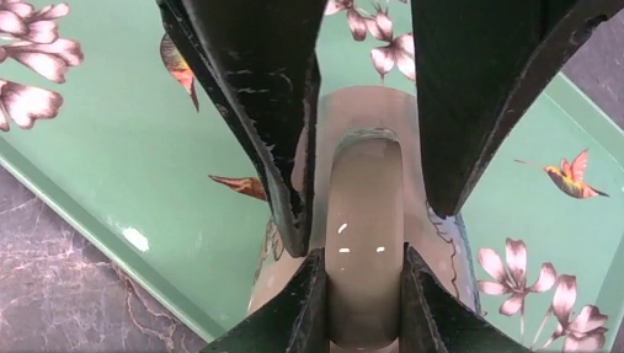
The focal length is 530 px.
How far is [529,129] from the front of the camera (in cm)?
36.8

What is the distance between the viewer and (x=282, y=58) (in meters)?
0.09

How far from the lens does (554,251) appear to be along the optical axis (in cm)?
33.0

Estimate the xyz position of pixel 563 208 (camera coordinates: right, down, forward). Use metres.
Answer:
(0.172, 0.022, 0.347)

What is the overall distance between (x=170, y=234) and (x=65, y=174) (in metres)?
0.05

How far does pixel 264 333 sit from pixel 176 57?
0.24 m

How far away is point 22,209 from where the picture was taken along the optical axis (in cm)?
25.0

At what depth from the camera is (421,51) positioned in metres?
0.16

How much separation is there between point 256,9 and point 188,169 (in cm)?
21.0

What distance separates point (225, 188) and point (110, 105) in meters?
0.07

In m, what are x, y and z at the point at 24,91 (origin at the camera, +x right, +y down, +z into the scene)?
(-0.135, -0.040, 0.269)

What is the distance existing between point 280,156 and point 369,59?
243 mm

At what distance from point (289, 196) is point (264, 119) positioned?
29 millimetres

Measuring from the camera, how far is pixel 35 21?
28.5cm

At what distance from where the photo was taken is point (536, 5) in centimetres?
10.8

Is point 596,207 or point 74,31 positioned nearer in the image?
point 74,31

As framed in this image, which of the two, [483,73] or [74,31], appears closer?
[483,73]

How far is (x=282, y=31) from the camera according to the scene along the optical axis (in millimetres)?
82

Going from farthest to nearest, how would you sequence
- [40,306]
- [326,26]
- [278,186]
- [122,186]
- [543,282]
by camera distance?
1. [326,26]
2. [543,282]
3. [122,186]
4. [40,306]
5. [278,186]

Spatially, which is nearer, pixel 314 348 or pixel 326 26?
pixel 314 348

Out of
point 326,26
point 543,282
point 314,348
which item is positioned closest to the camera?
point 314,348

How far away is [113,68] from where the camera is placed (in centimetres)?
28.8

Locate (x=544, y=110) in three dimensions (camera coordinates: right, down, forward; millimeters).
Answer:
(174, -50, 382)
